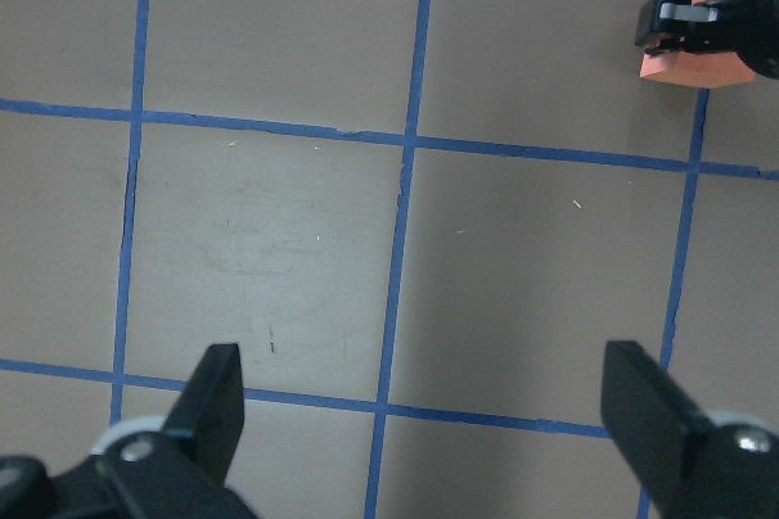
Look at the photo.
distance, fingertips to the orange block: 0.389 m
